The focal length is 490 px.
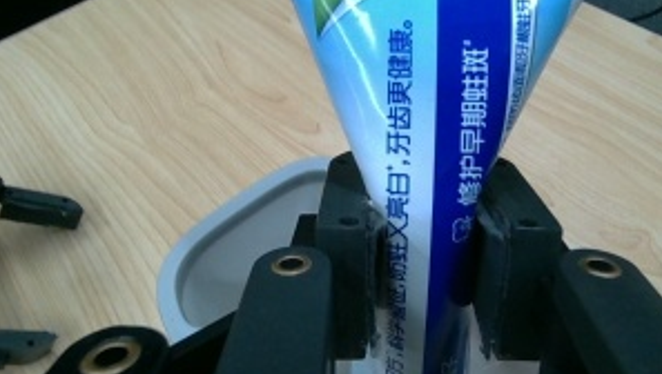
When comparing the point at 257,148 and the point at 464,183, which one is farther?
the point at 257,148

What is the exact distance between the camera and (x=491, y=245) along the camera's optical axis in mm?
77

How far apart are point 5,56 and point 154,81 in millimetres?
150

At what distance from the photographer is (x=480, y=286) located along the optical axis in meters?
0.083

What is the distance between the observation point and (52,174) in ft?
1.133

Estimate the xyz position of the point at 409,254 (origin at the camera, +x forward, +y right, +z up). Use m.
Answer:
(0.081, 0.013, -0.011)

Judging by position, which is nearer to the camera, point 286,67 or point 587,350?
point 587,350

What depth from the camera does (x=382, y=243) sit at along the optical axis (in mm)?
82

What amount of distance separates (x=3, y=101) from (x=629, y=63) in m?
0.472

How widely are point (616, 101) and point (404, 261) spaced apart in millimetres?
293

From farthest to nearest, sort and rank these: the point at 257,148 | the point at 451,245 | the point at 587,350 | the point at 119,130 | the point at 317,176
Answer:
the point at 119,130 > the point at 257,148 > the point at 317,176 > the point at 451,245 > the point at 587,350

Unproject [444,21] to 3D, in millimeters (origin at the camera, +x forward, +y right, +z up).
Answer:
(63, 15, 22)

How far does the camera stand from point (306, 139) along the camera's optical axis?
0.326 m

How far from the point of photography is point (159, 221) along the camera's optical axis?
12.11 inches

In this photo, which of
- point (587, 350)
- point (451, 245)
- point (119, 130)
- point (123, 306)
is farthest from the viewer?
point (119, 130)

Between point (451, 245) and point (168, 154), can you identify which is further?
point (168, 154)

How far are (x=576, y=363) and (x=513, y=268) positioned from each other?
0.016m

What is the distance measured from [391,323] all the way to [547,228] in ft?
0.107

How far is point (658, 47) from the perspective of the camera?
32.6 centimetres

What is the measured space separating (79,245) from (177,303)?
19.2 cm

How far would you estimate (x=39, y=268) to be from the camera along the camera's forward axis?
30.3 cm

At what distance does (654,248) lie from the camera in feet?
0.800

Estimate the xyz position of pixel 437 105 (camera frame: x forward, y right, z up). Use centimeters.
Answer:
(6.9, 1.6, 1.2)
